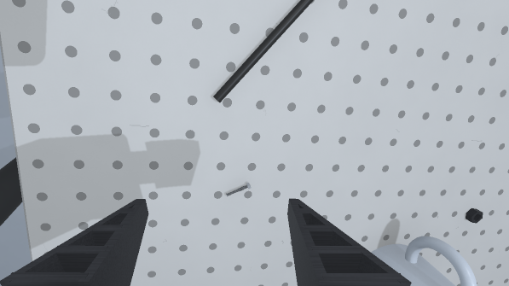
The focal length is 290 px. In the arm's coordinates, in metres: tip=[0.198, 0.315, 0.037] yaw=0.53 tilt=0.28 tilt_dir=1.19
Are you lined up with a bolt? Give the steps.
Bolt: at (239, 189)
Going straight down, the gripper lands at: (199, 141)
Offset right in the image ≈ 0.028 m
Offset up in the image ≈ -0.041 m
Image right, in the arm's axes = (cos(yaw), sin(yaw)) = (cos(0.53), sin(0.53)) = (0.863, 0.506)
Image up, in the arm's axes = (-sin(yaw), cos(yaw)) = (-0.506, 0.863)
Move = offset right × image right + offset up × image up = 0.028 × (0.863, 0.506) + (-0.041) × (-0.506, 0.863) = (0.045, -0.021) m
Target = tip + move = (0.198, 0.315) + (0.045, -0.021) = (0.243, 0.294) m
Distance to move = √(0.045² + (-0.021)²) = 0.050 m
Lined up (within 0.02 m)? 0.050 ≥ 0.02, so no
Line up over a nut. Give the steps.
Nut: at (474, 215)
Going straight down, the gripper lands at: (199, 141)
Offset right in the image ≈ 0.269 m
Offset up in the image ≈ -0.099 m
Image right, in the arm's axes = (cos(yaw), sin(yaw)) = (cos(0.53), sin(0.53)) = (0.863, 0.506)
Image up, in the arm's axes = (-sin(yaw), cos(yaw)) = (-0.506, 0.863)
Move = offset right × image right + offset up × image up = 0.269 × (0.863, 0.506) + (-0.099) × (-0.506, 0.863) = (0.282, 0.051) m
Target = tip + move = (0.198, 0.315) + (0.282, 0.051) = (0.480, 0.366) m
Distance to move = √(0.282² + 0.051²) = 0.287 m
Lined up before moving (within 0.02 m)? 0.287 ≥ 0.02, so no
